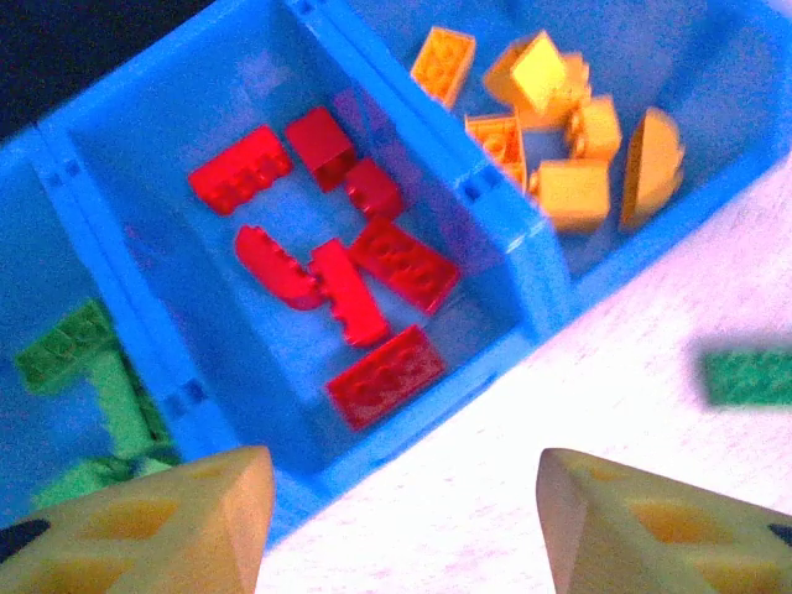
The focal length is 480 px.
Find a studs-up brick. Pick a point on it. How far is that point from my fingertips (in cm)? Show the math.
Where the fingertips would meet: pixel (402, 473), depth ~ 9.3 cm
Studs-up brick: pixel (391, 374), depth ~ 27.6 cm
Ahead = object depth - fingertip depth = 27.6 - 9.3 = 18.3 cm
Right of the fingertips ~ -0.4 cm
Down from the fingertips ~ 1.0 cm
Distance = sqrt(ahead**2 + right**2 + down**2) = sqrt(18.3**2 + (-0.4)**2 + 1.0**2) = 18.3 cm
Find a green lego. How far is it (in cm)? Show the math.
Position in the image: (751, 378)
Edges: (746, 349), (746, 405)
Span in the image = 405 - 349 = 56 px
Physical span ~ 3.0 cm
Distance = focal length * physical span / span in the image = 480 * 3.0 / 56 = 25.7 cm
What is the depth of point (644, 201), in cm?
27.2
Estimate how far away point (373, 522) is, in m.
0.279
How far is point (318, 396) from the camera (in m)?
0.298
